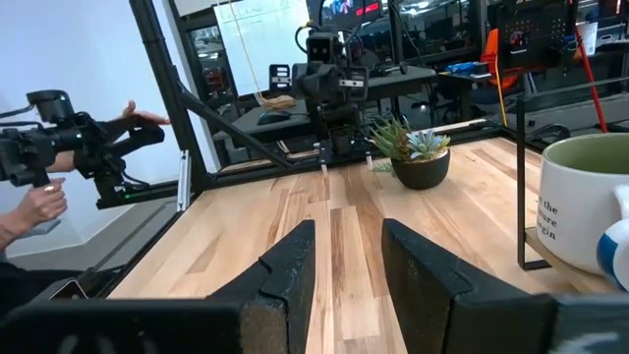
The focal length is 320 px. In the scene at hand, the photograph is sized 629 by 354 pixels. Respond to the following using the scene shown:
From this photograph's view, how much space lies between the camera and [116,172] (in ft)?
2.605

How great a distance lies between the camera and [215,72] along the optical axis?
3.088 meters

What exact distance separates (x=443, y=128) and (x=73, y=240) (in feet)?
9.900

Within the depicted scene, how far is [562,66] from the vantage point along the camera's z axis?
2.207 metres

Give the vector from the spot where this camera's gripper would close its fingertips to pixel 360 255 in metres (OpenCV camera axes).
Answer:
(0.041, 0.080, 0.305)

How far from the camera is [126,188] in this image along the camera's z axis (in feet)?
2.700

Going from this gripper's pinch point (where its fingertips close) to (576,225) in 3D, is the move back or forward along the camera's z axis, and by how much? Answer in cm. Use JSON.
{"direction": "forward", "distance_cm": 13.1}

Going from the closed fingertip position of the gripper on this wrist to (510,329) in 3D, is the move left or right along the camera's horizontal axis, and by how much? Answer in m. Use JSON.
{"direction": "right", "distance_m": 0.017}

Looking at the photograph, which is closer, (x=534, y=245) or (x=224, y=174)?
(x=534, y=245)

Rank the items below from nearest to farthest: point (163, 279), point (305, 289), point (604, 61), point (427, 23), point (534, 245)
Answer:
point (305, 289)
point (534, 245)
point (163, 279)
point (604, 61)
point (427, 23)

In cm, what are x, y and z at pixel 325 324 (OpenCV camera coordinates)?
(0.5, 14.5, 31.6)

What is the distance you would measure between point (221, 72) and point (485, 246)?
3141 mm

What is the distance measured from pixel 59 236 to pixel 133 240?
21.64 inches

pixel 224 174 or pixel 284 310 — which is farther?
pixel 224 174

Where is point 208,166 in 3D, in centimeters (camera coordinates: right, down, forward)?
(-28.6, -3.1, 81.3)

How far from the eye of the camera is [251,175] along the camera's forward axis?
0.791 meters

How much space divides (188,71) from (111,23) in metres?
0.674

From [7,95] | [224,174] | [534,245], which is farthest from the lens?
[7,95]

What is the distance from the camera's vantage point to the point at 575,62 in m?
2.191

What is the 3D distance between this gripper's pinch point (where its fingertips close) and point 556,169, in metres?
0.221

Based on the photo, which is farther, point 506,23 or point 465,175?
point 506,23

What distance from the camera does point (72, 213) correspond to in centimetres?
251.4

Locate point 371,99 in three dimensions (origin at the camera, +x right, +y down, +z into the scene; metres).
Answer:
(0.165, -0.255, 1.026)

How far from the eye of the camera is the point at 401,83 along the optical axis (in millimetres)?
1006

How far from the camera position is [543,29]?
208.2 cm

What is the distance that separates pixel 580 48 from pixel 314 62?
7.958 feet

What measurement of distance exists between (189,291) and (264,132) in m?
0.742
